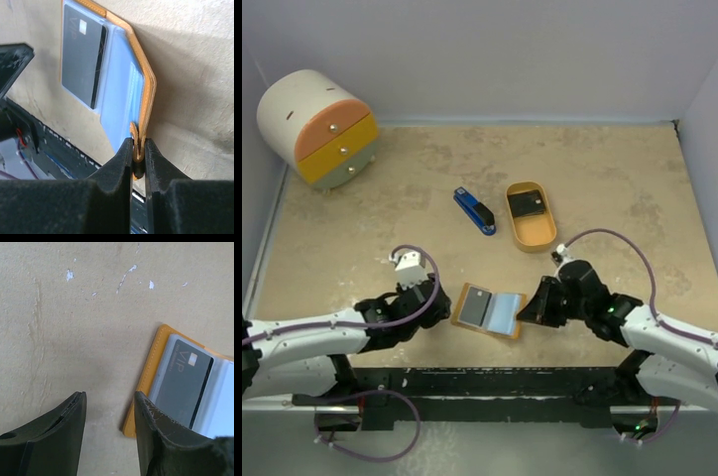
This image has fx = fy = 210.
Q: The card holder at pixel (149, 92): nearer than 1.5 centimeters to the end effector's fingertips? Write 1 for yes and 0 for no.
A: 0
